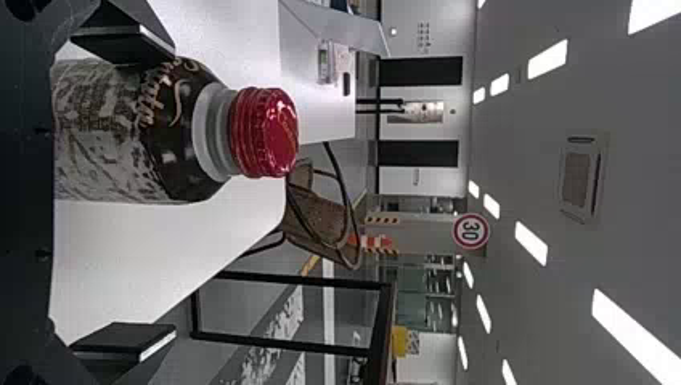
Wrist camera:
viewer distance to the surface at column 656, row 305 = 2.4 m
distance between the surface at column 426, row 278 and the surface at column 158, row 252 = 10.0 m
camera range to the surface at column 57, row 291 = 0.2 m
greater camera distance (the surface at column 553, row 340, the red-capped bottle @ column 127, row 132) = the surface at column 553, row 340
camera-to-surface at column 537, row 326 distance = 4.4 m
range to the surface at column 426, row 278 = 9.7 m
